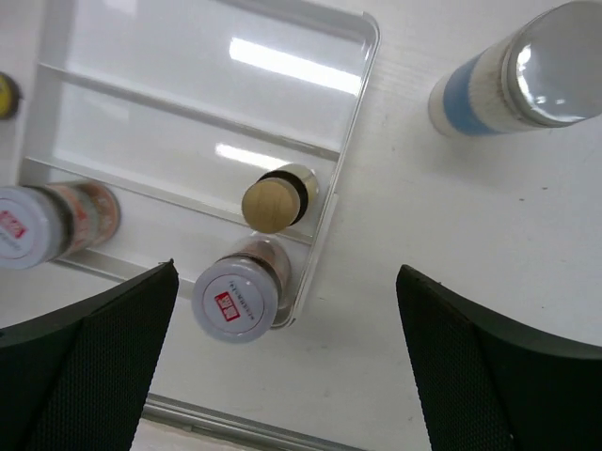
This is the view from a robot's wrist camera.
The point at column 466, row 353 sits 8.7 centimeters from the camera.
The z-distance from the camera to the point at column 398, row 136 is 33.1 centimeters.
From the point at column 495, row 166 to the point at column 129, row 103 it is 33.7 centimeters.
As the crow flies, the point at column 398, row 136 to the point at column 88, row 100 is 28.4 centimeters.
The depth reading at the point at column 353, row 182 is 34.1 centimeters.
